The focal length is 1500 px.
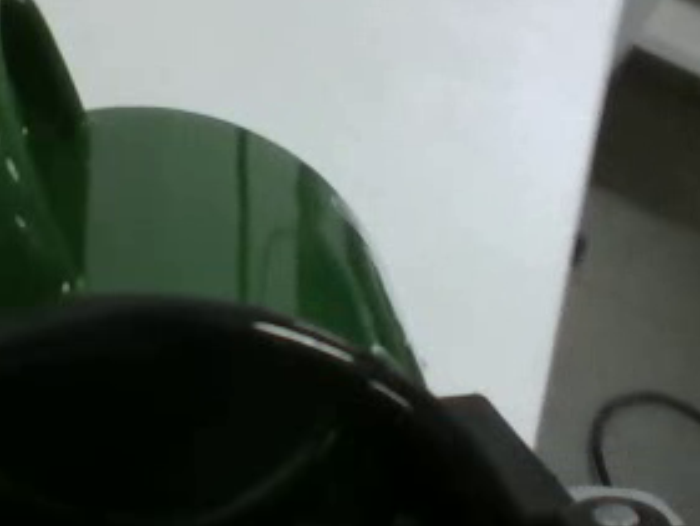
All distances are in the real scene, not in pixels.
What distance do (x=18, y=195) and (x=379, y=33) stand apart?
1.435 ft

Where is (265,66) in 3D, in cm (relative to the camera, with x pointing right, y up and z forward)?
(-3.0, 7.0, 53.8)

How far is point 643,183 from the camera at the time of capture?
1.52m

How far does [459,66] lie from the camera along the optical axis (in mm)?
576

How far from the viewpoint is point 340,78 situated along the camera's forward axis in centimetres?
54.8

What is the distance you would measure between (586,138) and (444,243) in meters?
0.09

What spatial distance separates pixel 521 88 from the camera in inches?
22.84

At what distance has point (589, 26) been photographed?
0.62 metres

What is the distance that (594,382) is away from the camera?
1.34 metres

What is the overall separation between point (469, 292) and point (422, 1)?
14.1cm

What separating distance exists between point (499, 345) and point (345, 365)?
35.0 cm

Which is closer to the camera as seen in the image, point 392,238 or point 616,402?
point 392,238

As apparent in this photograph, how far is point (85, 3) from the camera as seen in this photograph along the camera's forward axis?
525 millimetres

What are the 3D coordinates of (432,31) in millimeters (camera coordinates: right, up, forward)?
(31, 88, 583)

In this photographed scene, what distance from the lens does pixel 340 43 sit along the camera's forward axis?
560mm
